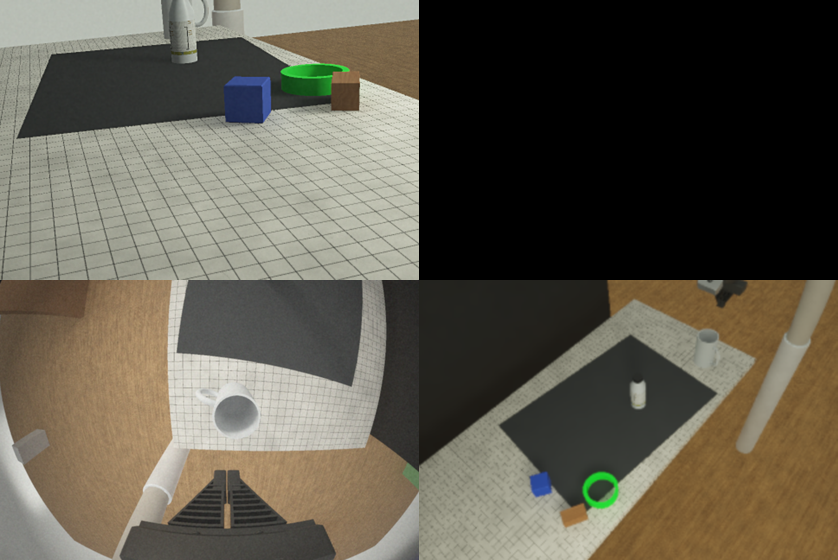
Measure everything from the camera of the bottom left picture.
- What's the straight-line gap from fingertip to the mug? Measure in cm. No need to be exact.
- 22 cm
